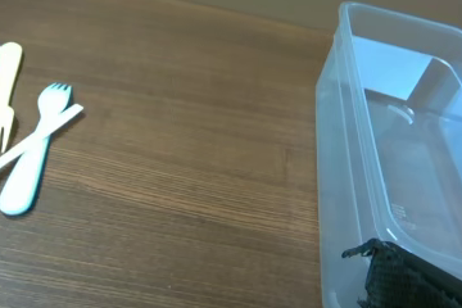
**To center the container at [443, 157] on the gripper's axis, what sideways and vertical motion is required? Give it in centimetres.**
right by 26.6 and down by 14.4

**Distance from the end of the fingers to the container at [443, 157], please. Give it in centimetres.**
40.9

